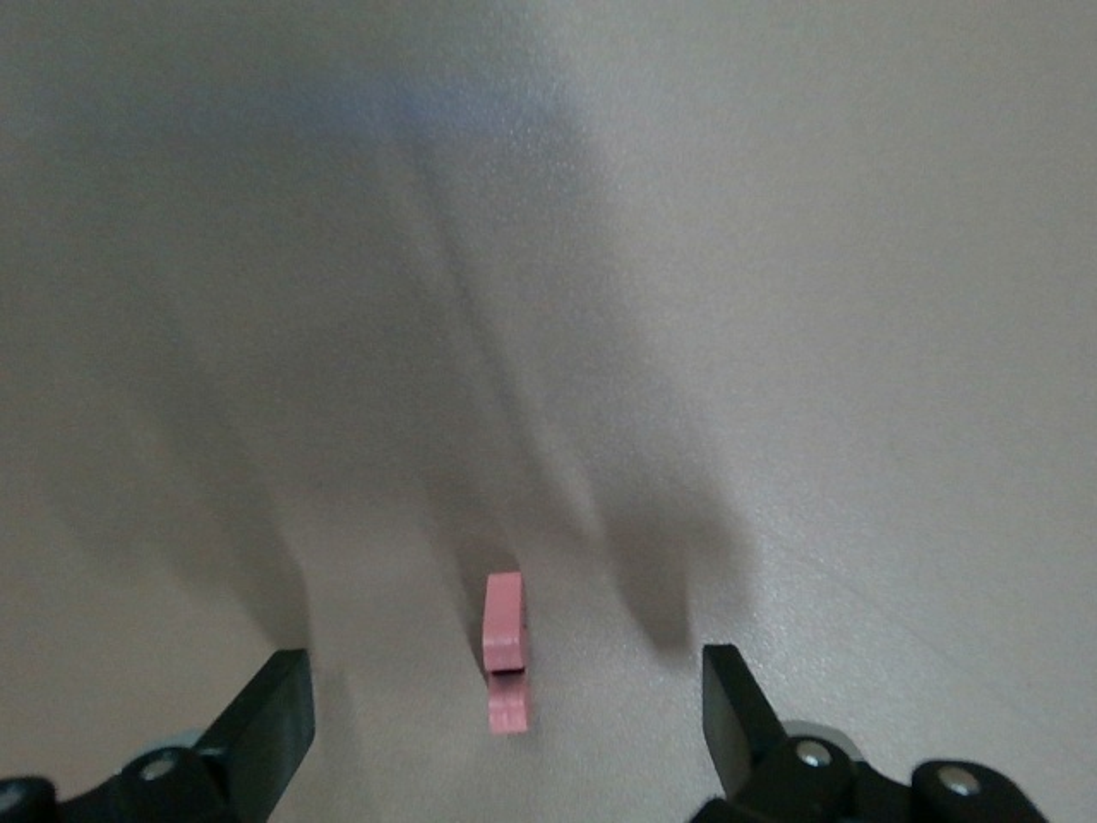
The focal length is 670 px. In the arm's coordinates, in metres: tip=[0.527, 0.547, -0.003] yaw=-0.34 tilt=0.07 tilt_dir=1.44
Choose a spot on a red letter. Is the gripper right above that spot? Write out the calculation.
Red letter: at (504, 652)
Spot straight below the gripper: (508, 655)
Offset right in the image ≈ 0.001 m
Offset up in the image ≈ 0.009 m
Image right, in the arm's axes = (cos(yaw), sin(yaw)) = (cos(-0.34), sin(-0.34)) = (0.943, -0.333)
Image up, in the arm's axes = (-sin(yaw), cos(yaw)) = (0.333, 0.943)
Move = offset right × image right + offset up × image up = 0.001 × (0.943, -0.333) + 0.009 × (0.333, 0.943) = (0.004, 0.008) m
Goal = tip + move = (0.527, 0.547) + (0.004, 0.008) = (0.531, 0.555) m
Distance to move = √(0.004² + 0.008²) = 0.009 m
Lined up (within 0.02 m)? 0.009 < 0.02, so yes
